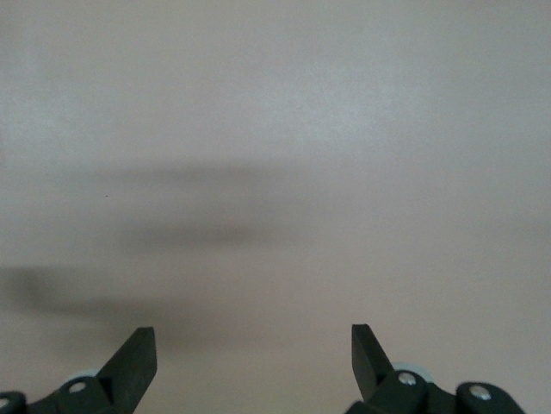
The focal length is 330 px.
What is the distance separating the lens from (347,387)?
0.61 m

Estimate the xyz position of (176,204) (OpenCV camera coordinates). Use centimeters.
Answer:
(-16.3, -0.6, 53.8)

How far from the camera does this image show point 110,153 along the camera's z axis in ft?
1.71

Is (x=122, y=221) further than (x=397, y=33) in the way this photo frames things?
Yes

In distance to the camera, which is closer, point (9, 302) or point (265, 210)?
point (265, 210)

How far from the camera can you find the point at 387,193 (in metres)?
0.53

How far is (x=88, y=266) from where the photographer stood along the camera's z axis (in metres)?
0.56

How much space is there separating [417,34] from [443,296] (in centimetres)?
42.3

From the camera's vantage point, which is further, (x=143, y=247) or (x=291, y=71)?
(x=143, y=247)

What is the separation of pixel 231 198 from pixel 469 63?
1.358ft

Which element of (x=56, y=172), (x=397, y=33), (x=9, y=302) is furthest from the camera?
(x=9, y=302)

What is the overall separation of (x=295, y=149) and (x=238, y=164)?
9.2 centimetres

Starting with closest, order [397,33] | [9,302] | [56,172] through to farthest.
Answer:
[397,33] < [56,172] < [9,302]

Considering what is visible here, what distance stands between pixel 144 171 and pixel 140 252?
13.6 cm

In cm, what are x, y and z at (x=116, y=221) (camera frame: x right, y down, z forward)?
(-26.4, 2.1, 54.3)

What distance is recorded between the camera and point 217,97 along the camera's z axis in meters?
0.50

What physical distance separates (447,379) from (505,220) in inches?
12.08

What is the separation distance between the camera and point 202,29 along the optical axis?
0.48 meters

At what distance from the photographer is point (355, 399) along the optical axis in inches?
24.05

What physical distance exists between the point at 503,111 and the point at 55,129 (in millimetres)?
691

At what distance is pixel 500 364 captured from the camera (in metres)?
0.60

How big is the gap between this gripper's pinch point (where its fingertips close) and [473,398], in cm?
9.7

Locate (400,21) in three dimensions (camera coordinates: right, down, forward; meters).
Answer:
(0.178, -0.271, 0.479)

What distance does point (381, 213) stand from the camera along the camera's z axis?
540 mm

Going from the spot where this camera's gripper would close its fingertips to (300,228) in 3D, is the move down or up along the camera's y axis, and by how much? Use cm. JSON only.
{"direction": "up", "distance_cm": 2.6}

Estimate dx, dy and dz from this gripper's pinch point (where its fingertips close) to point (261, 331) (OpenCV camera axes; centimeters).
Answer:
(-1.8, 15.6, 42.0)

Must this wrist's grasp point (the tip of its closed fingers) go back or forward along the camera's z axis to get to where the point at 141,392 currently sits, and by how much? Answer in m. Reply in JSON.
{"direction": "back", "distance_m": 0.032}
